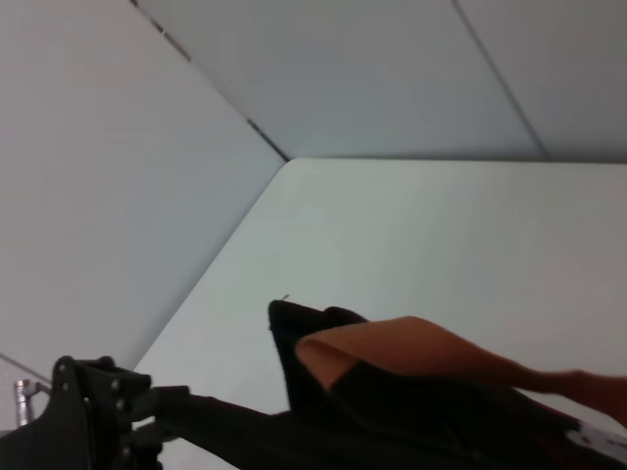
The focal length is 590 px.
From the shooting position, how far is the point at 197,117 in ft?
2.54

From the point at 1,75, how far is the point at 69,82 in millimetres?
68

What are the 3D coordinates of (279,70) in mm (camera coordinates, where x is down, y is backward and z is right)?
(-177, -635, -43)

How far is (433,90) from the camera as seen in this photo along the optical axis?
51.3 cm

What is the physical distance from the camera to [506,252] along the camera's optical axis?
1.561 feet

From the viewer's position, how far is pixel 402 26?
462 millimetres

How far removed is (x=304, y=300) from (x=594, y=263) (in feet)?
0.95

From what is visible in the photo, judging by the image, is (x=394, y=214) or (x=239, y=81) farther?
(x=239, y=81)

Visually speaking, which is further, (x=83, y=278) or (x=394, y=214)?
(x=83, y=278)

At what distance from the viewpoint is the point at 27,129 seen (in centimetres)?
65.4

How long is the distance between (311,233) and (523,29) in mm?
350

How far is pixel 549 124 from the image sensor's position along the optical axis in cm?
46.3

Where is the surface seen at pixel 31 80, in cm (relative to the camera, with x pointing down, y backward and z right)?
(-16.9, -64.9, -31.2)

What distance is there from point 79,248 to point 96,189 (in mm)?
72

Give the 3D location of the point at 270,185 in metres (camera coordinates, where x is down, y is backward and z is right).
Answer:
(-0.071, -0.825, -0.069)

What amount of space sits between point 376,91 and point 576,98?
0.20m

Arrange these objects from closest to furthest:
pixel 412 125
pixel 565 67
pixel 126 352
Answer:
1. pixel 565 67
2. pixel 412 125
3. pixel 126 352

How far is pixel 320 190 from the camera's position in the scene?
728 millimetres

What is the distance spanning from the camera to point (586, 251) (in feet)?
1.40

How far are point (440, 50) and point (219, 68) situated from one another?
0.33 m

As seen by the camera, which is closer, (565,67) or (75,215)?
(565,67)

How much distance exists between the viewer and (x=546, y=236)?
0.46 meters

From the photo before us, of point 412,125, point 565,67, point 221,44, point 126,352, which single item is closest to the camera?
point 565,67
